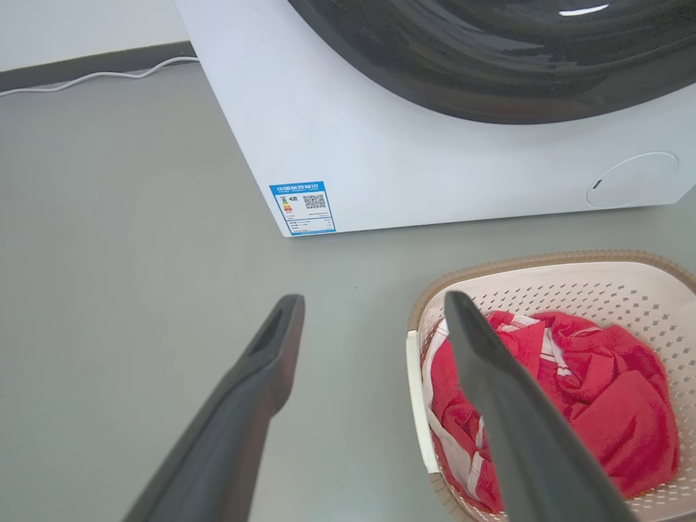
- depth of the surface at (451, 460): 32.9 cm
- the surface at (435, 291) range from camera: 32.7 cm
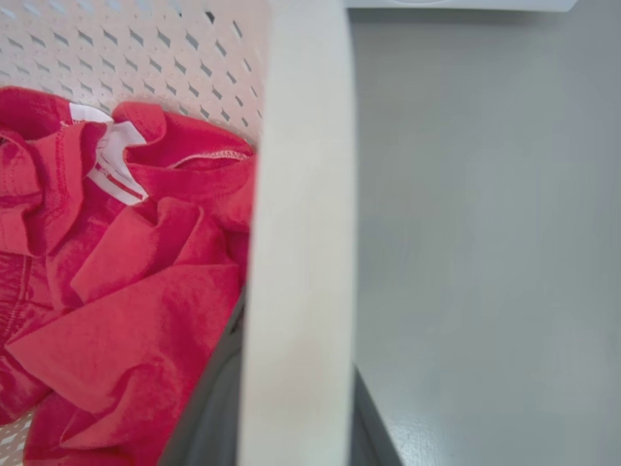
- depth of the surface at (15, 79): 13.7 cm
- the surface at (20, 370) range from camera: 13.6 cm
